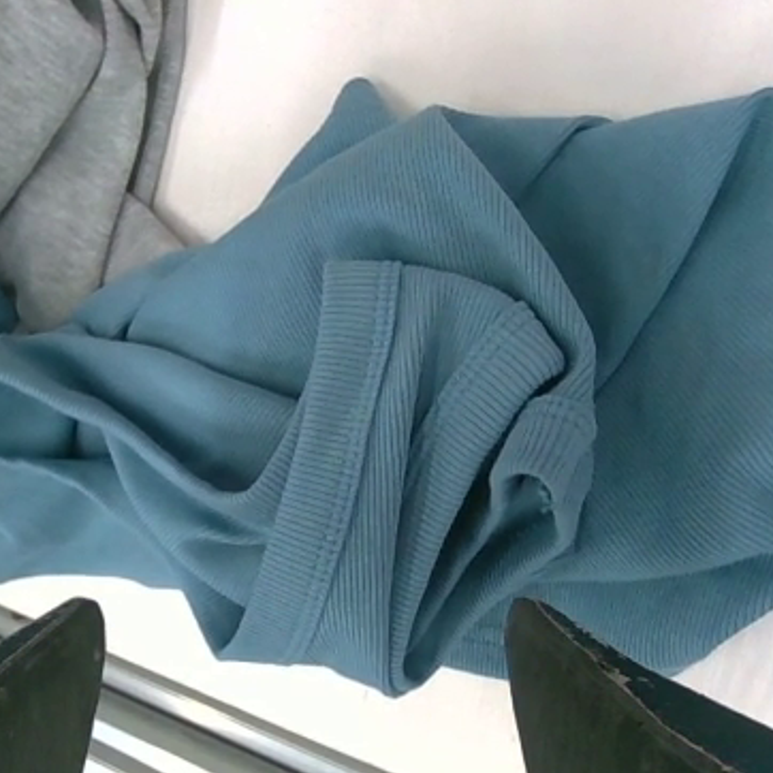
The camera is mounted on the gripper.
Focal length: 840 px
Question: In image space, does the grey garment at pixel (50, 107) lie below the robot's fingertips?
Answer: No

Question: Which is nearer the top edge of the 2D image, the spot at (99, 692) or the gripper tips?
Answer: The gripper tips

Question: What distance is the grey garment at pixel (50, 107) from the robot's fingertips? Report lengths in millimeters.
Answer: Roughly 209 mm

